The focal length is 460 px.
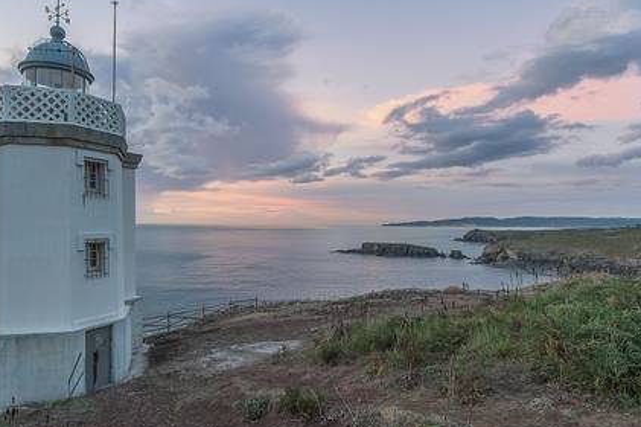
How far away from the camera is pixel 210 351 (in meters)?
17.2

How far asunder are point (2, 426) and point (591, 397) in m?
11.7

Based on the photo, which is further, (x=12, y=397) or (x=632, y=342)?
(x=12, y=397)

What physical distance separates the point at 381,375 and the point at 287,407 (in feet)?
7.48

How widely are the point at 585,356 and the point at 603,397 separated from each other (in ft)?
2.97

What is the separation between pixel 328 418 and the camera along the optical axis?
752cm

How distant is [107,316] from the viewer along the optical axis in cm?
1281

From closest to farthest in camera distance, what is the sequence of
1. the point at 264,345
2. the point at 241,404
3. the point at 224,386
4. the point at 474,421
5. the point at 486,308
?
the point at 474,421, the point at 241,404, the point at 224,386, the point at 486,308, the point at 264,345

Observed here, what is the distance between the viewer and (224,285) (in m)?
55.7

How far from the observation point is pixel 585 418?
6594mm

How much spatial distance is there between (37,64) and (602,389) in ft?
49.5

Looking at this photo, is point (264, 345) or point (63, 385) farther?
point (264, 345)

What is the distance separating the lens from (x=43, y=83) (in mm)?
12795

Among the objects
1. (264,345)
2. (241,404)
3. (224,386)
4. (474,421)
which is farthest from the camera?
(264,345)

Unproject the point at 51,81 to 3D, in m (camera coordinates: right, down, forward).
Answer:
(-7.85, -3.81, 12.84)

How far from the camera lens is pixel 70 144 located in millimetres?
11639

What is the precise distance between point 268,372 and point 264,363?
1.66 metres

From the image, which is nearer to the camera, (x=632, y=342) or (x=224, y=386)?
(x=632, y=342)

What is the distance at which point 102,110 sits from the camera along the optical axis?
1262 cm

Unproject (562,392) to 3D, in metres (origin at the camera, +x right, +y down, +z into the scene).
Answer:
(3.77, 2.84, 7.52)

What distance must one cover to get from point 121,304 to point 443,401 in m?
10.2

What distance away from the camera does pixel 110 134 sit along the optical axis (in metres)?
12.7

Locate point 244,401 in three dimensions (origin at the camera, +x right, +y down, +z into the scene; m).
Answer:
(-1.63, 4.00, 9.40)
